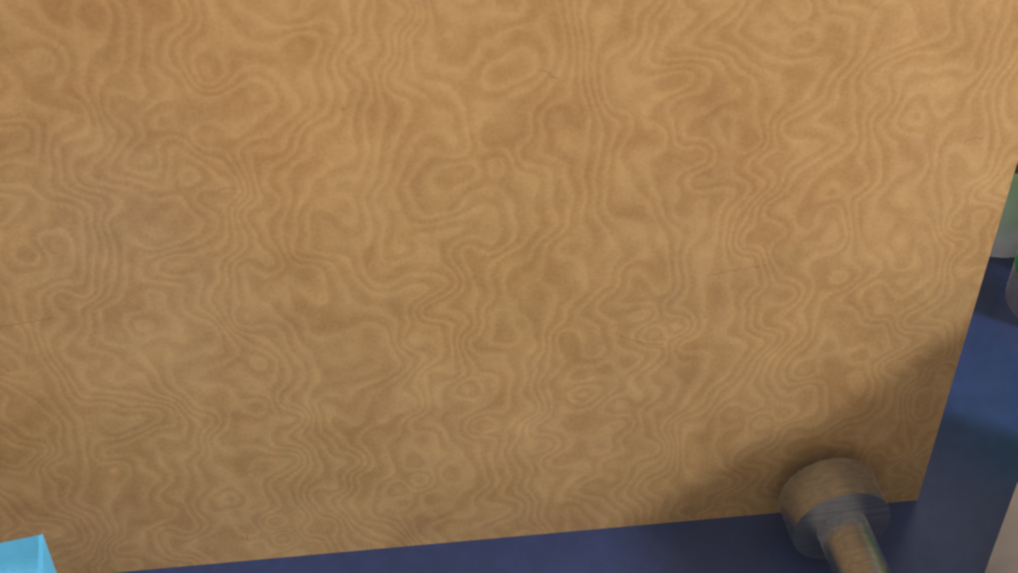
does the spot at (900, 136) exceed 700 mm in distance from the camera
No

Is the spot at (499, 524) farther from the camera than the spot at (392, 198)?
Yes

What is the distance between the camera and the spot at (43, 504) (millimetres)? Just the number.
381

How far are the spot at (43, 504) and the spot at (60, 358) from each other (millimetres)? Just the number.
58

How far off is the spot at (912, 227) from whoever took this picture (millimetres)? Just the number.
350

